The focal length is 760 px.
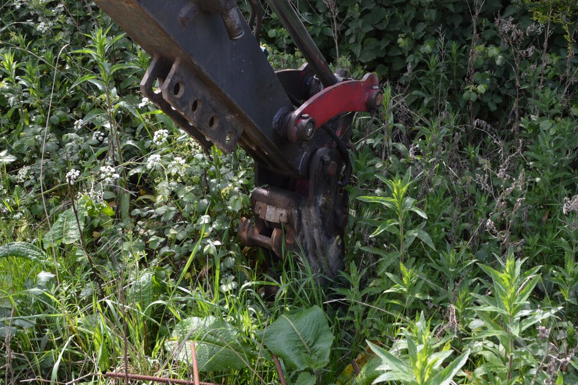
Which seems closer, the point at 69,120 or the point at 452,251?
the point at 452,251

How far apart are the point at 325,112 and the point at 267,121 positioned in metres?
0.29

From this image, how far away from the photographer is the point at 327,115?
304 centimetres

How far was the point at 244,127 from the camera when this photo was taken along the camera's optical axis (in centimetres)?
278

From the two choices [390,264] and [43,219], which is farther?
[43,219]

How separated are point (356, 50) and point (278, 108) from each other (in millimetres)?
1584

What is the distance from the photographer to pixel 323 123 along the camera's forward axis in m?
3.04

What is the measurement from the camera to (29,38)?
4.84 metres

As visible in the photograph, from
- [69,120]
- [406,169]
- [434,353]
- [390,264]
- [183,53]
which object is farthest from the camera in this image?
[69,120]

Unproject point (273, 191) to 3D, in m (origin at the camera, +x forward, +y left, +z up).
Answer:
(3.07, 0.07, 0.00)

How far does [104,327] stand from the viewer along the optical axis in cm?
279

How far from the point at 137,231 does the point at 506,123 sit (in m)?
2.05

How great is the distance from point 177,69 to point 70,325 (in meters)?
1.08

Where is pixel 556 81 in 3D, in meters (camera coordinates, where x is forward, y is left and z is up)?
(4.15, -1.46, 0.61)

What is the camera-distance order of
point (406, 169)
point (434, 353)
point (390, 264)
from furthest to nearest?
1. point (406, 169)
2. point (390, 264)
3. point (434, 353)

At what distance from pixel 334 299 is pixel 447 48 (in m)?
2.00

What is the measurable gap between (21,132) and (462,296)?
2514 mm

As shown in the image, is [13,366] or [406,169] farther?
[406,169]

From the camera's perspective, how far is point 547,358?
2329 mm

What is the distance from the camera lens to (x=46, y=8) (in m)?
4.44

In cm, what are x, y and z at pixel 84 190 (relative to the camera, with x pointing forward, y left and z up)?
(358, 97, 1)

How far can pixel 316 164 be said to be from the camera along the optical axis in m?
3.02

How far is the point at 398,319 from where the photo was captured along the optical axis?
2825 mm
